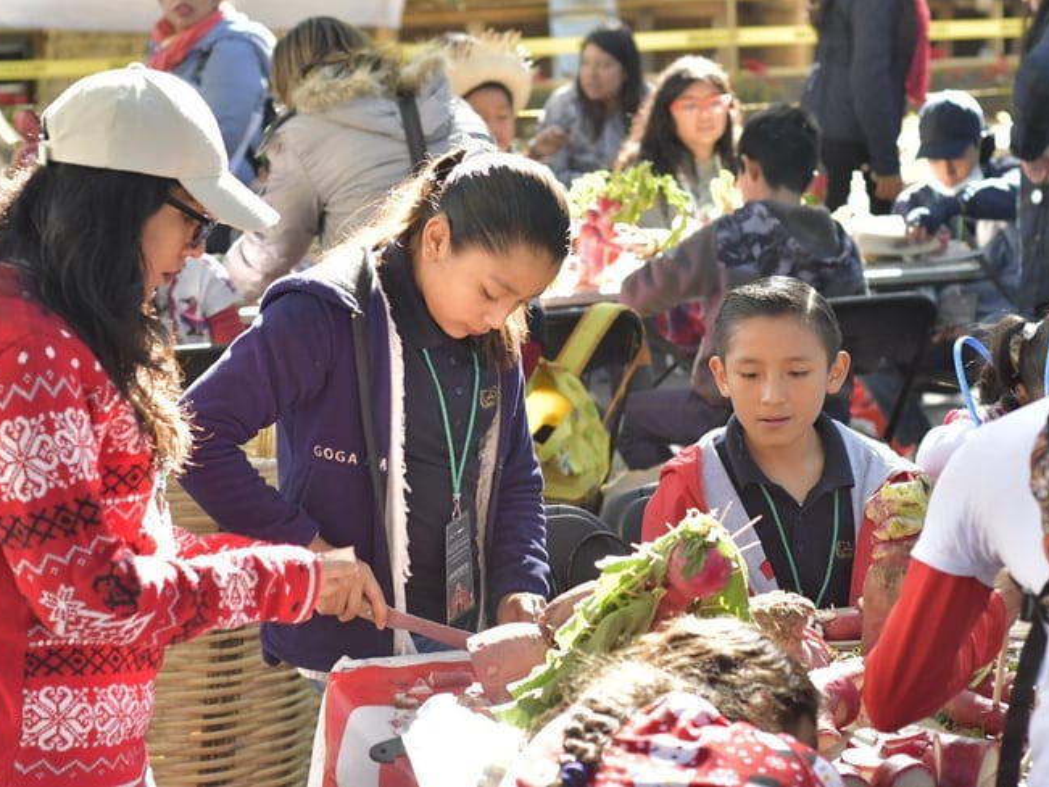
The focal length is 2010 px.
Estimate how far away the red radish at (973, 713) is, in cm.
281.2
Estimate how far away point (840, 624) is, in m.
3.180
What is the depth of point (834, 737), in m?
2.658
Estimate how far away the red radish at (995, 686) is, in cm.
293.4
